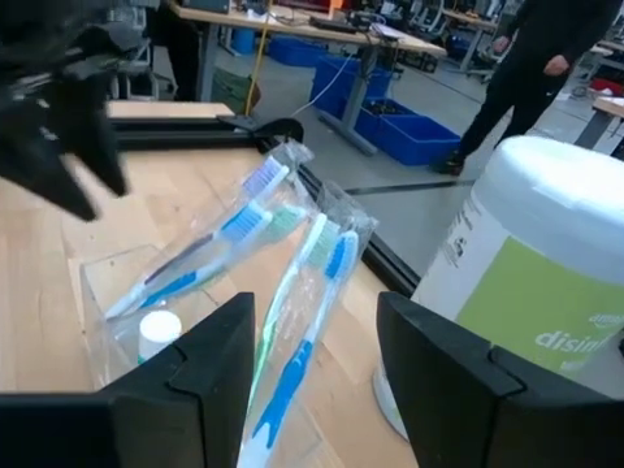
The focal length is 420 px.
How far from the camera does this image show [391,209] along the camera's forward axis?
96.57 inches

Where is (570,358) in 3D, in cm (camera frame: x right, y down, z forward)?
(14.2, 6.9, 24.4)

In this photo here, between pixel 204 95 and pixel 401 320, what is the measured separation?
2.559 m

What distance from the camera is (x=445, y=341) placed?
0.257 feet

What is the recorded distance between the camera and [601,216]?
201mm

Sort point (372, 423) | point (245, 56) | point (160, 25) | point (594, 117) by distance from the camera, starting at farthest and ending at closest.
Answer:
point (245, 56) > point (594, 117) > point (160, 25) > point (372, 423)

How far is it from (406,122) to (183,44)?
1.711 metres

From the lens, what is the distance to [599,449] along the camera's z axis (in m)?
0.045

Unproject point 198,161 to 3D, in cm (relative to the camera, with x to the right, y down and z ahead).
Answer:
(-16.2, -10.2, 58.3)

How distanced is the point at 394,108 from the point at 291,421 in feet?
11.071

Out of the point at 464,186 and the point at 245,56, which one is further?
the point at 245,56

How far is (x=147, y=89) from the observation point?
207.8cm

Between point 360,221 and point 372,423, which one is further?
point 372,423

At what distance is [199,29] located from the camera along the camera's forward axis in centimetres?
217.1

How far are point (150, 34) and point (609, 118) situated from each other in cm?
229.9

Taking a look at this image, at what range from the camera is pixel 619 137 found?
2.451 meters

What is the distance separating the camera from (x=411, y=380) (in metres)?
0.087
